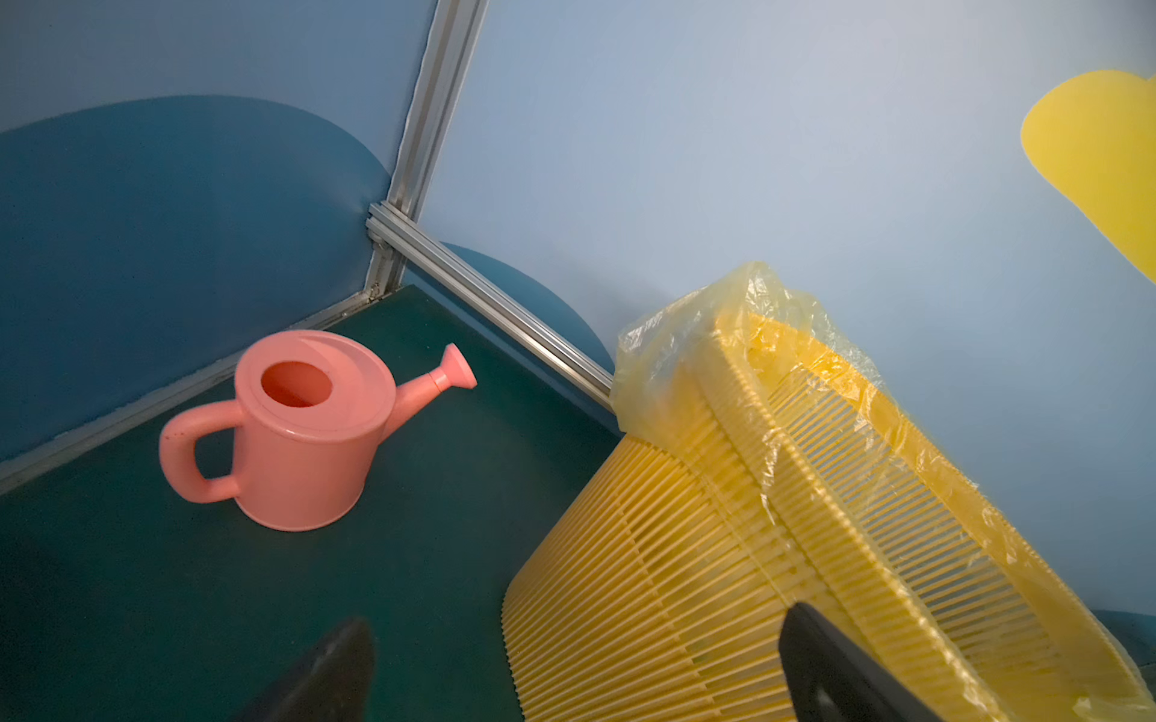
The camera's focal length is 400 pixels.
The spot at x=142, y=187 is 14.1 cm above the floor.
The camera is 35.4 cm above the floor.
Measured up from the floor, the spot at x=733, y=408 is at 29.0 cm.
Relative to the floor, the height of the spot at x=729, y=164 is 34.4 cm.
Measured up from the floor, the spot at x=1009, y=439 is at 32.4 cm.
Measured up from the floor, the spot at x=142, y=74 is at 20.4 cm.
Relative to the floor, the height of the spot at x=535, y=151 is 23.9 cm.
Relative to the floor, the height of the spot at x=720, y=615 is 22.8 cm.
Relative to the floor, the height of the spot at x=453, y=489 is 0.0 cm.
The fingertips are 26.8 cm off the floor.
